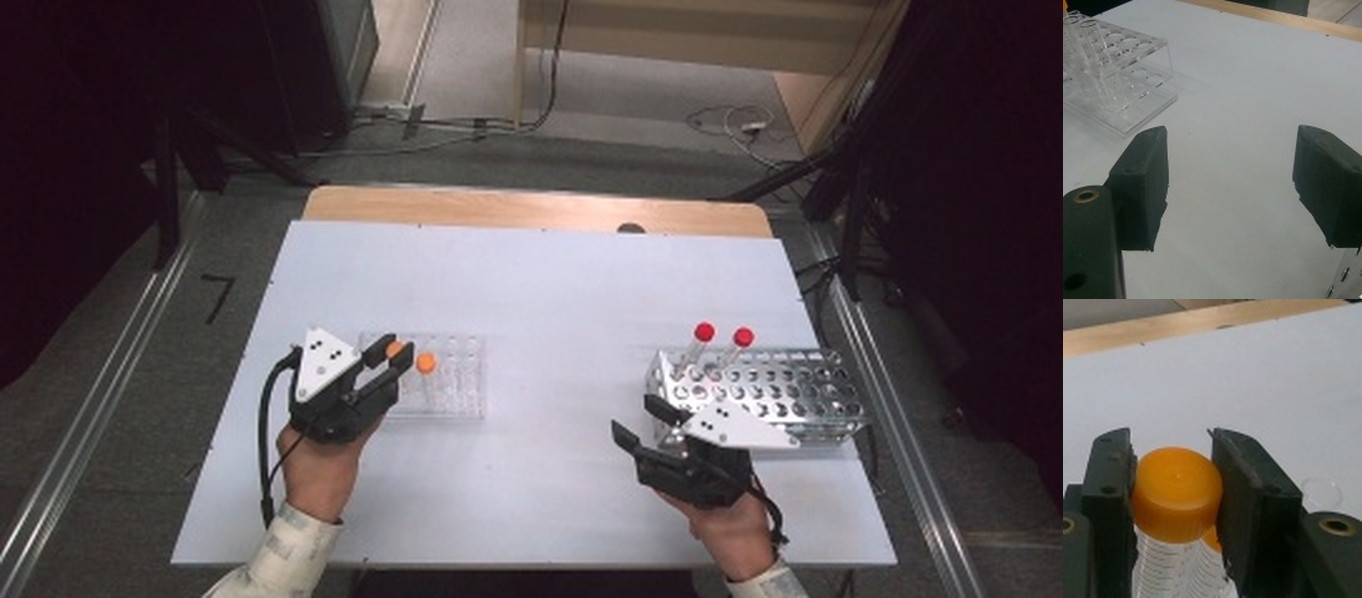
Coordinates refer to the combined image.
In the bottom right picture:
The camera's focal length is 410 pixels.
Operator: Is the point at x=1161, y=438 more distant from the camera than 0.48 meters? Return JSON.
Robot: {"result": false}
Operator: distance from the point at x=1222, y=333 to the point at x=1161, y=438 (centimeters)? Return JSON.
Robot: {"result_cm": 21.9}
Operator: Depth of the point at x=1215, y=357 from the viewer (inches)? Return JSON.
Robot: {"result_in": 17.9}
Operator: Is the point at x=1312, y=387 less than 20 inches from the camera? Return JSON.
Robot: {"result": true}
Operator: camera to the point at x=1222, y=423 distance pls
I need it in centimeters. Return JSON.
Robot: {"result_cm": 36.5}
